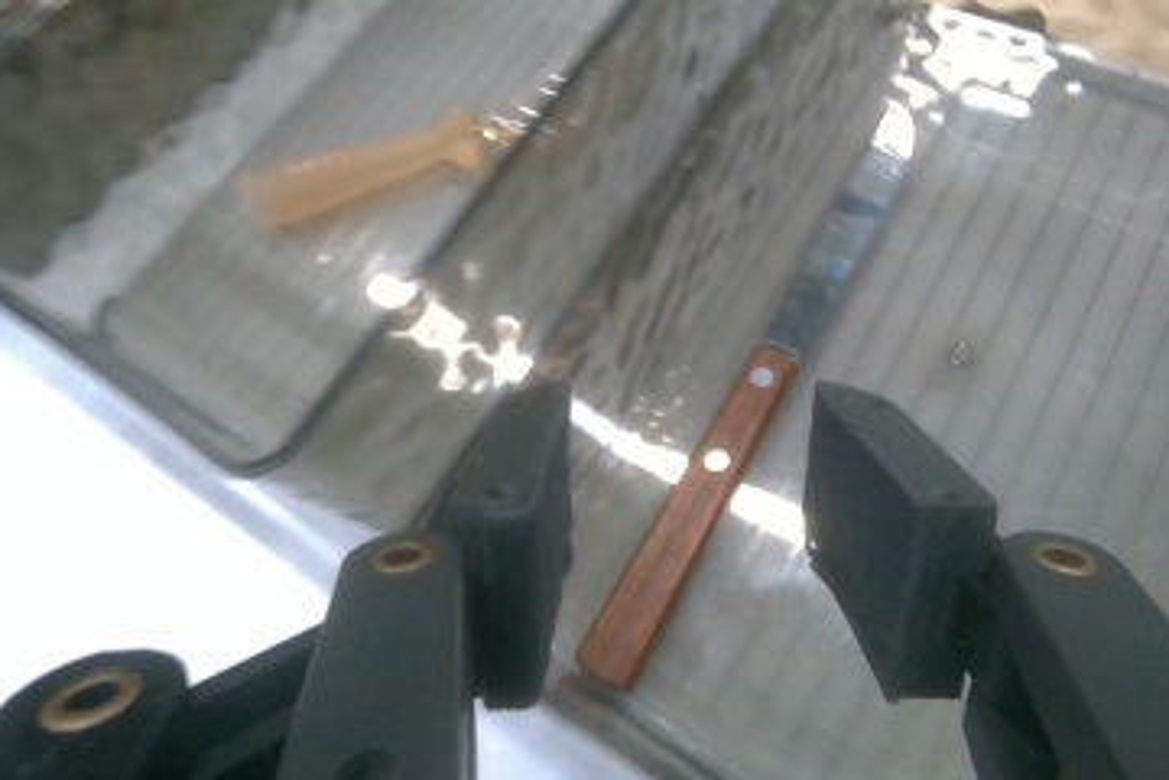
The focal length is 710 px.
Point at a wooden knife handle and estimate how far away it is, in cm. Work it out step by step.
Position in the image: (615, 648)
Edge pixels: (601, 676), (771, 347)
Size in pixels = √((771 - 601)² + (676 - 347)²) = 370 px
Actual size ≈ 10.1 cm
Depth = focal length · actual size / size in pixels = 710 · 10.1 / 370 = 19.4 cm
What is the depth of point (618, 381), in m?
0.19
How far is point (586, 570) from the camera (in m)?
0.19
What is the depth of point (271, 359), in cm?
23.0
